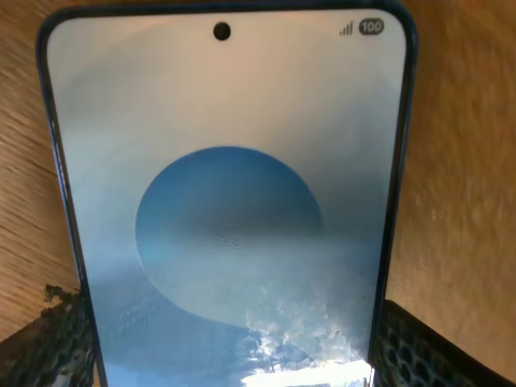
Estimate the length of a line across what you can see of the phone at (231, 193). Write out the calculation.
Real span ≈ 7.7 cm
Edge pixels: (62, 195), (398, 193)
Apparent span = √((398 − 62)² + (195 − 193)²) = 336 px
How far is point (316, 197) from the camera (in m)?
0.080
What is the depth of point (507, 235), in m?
0.096
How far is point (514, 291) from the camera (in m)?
0.102
